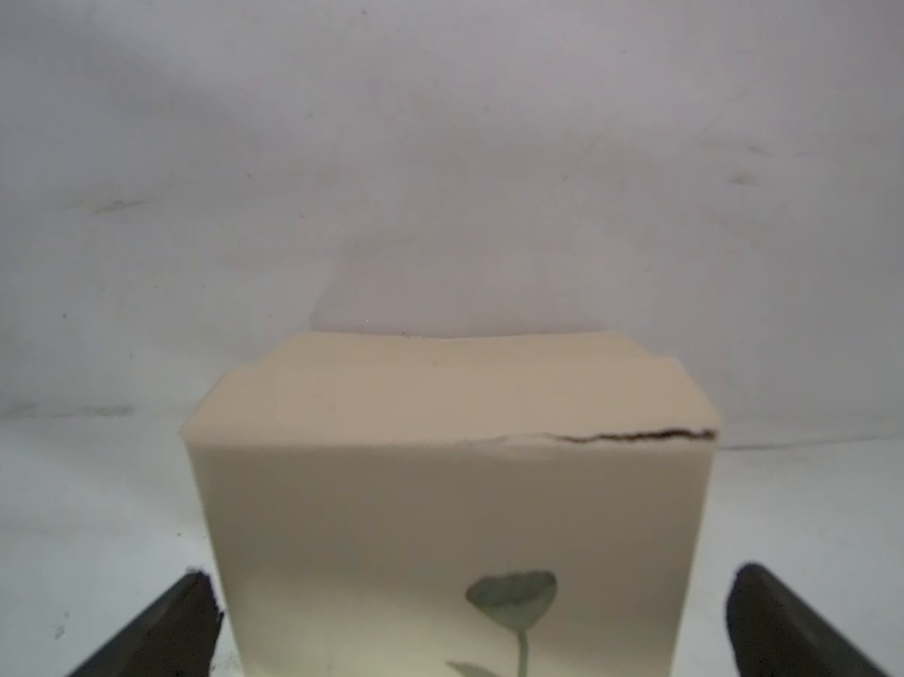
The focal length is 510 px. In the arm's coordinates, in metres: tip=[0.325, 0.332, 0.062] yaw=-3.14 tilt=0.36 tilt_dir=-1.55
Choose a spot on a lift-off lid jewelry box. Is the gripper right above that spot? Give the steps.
Lift-off lid jewelry box: at (447, 516)
Going straight down, the gripper lands at: (467, 613)
Error right in the picture ≈ -0.004 m
Error up in the picture ≈ 0.021 m
Picture right, in the arm's axes = (cos(yaw), sin(yaw)) = (cos(-3.14), sin(-3.14)) = (-1.000, -0.002)
Picture up, in the arm's axes = (-sin(yaw), cos(yaw)) = (0.002, -1.000)
Move = error right * picture right + error up * picture up = -0.004 * (-1.000, -0.002) + 0.021 * (0.002, -1.000) = (0.004, -0.021) m
Target = tip + move = (0.325, 0.332) + (0.004, -0.021) = (0.329, 0.311) m
Length of the move = sqrt(0.004^2 + (-0.021)^2) = 0.021 m
Lined up (within 0.02 m)? 0.021 >= 0.02, so no
